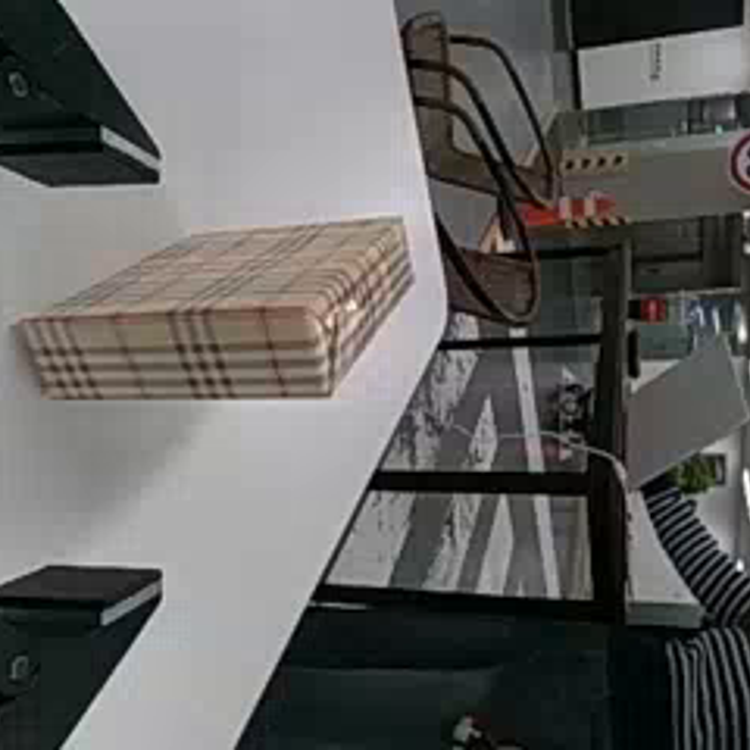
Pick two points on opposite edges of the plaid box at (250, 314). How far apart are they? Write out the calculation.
Real size ≈ 12.6 cm
Endpoints: (23, 334), (394, 303)
Size in pixels = √((394 - 23)² + (334 - 303)²) = 372 px
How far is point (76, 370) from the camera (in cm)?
22.3
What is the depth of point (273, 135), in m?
0.392
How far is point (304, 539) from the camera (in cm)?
41.2
